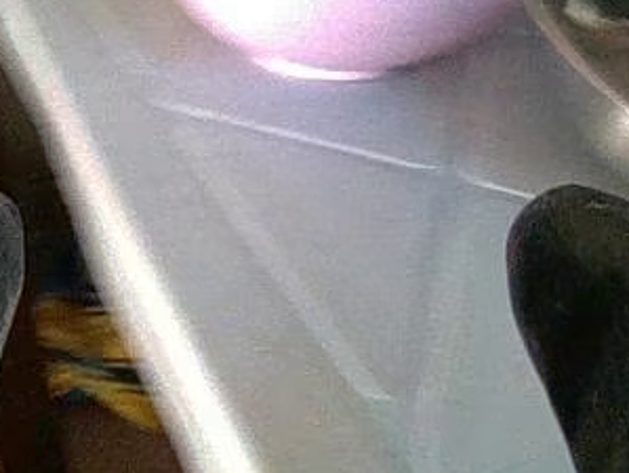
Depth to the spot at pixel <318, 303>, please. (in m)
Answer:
I'd say 0.207 meters.
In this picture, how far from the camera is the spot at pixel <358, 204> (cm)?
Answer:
24.0 centimeters or so.
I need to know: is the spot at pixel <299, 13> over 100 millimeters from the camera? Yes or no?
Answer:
Yes.
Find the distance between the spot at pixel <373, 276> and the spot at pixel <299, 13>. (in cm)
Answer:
It's about 8.4 centimeters.
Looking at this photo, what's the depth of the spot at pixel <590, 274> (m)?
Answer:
Roughly 0.087 meters.
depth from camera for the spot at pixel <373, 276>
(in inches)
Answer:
Approximately 8.5 inches.
